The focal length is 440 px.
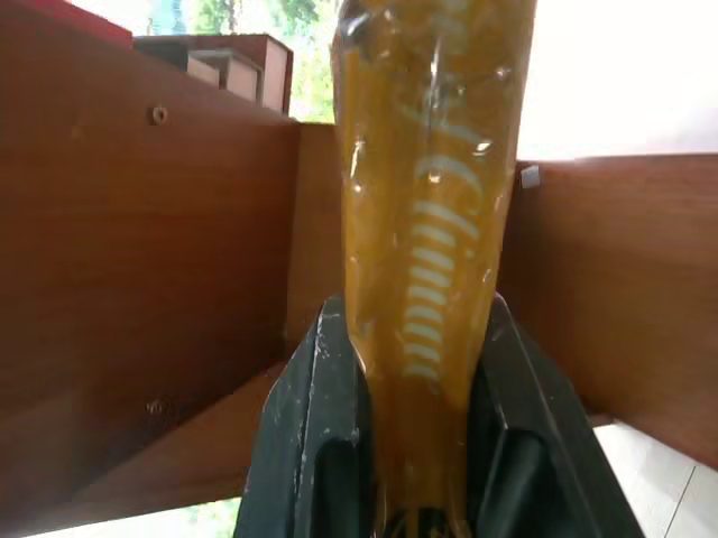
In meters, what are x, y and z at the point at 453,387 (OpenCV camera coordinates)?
(0.013, 0.017, 0.063)

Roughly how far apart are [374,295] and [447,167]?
0.065 ft

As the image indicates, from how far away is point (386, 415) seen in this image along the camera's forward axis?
6.4 centimetres

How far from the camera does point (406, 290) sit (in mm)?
60

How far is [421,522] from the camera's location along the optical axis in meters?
0.065

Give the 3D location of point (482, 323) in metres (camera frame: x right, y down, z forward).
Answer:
(0.018, 0.007, 0.063)

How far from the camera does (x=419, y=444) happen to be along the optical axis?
6.4 cm

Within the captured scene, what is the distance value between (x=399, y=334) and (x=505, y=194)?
2.4 cm

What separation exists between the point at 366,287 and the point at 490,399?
0.023 m

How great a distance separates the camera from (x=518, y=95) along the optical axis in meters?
0.060

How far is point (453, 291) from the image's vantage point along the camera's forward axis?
60 millimetres

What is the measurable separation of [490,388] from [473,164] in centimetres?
3.1

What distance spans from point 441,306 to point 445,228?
11mm

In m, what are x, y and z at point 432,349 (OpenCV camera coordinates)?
(0.010, 0.011, 0.061)

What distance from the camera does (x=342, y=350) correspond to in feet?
0.220

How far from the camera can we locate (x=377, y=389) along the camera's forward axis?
63 millimetres

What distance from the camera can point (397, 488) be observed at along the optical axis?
0.065 meters

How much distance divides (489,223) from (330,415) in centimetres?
3.3
